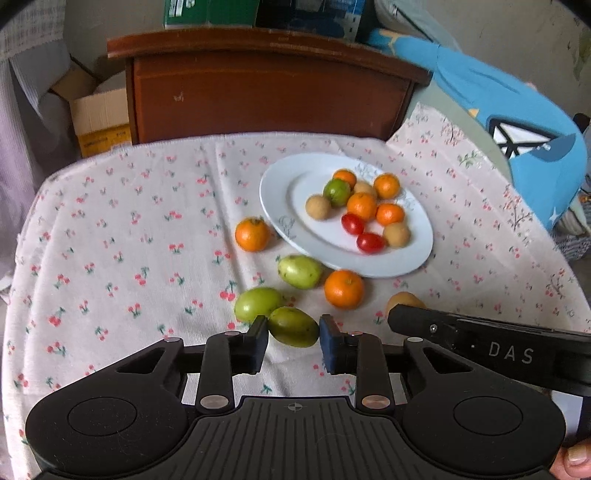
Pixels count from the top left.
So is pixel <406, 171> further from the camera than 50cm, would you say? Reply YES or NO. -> NO
